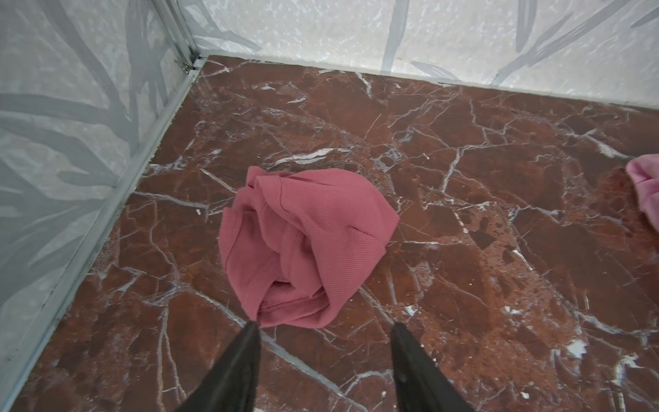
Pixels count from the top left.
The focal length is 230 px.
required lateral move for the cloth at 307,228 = left
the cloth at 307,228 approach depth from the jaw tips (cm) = 11.0
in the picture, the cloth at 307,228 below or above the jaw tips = above
